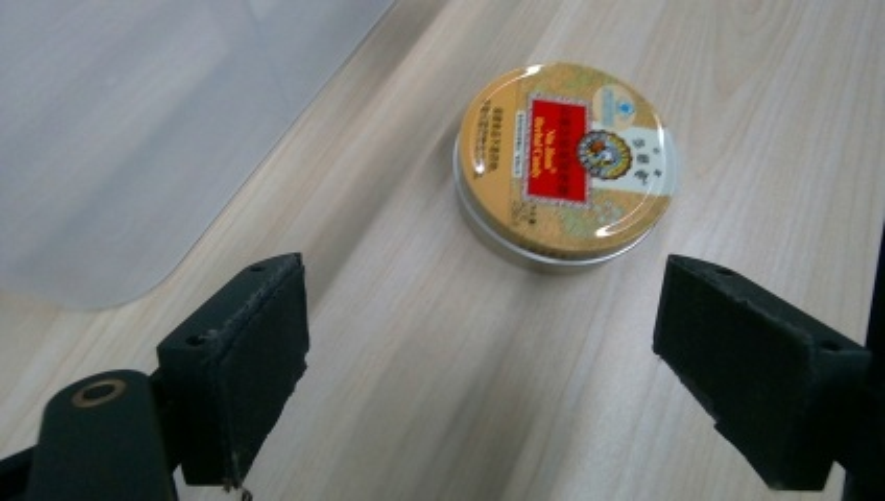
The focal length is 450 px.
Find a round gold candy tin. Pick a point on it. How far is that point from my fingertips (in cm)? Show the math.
Where the fingertips would meet: at (481, 280), depth ≈ 11.4 cm
Round gold candy tin: at (566, 165), depth ≈ 14.2 cm
Ahead = object depth - fingertip depth = 14.2 - 11.4 = 2.8 cm
Right of the fingertips ≈ 2.9 cm
Down from the fingertips ≈ -3.4 cm
Distance = sqrt(ahead^2 + right^2 + down^2) = sqrt(2.8^2 + 2.9^2 + (-3.4)^2) = 5.3 cm
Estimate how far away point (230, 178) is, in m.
0.16
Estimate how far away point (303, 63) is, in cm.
18.0
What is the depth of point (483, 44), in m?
0.19
